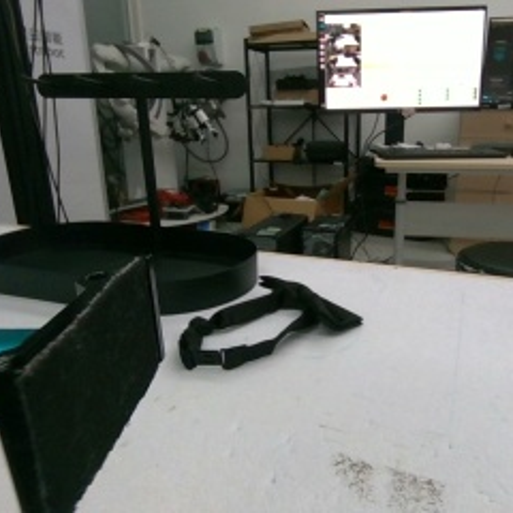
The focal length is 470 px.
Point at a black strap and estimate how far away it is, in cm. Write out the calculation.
Position in the image: (291, 296)
Endpoints: (180, 345), (320, 297)
Size in the image = √((320 − 180)² + (345 − 297)²) = 148 px
Actual size ≈ 10.9 cm
Depth = focal length × actual size ÷ size in the image = 470 × 10.9 ÷ 148 = 34.6 cm
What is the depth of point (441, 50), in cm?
173.5
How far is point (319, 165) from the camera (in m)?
3.444
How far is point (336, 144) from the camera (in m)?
3.267
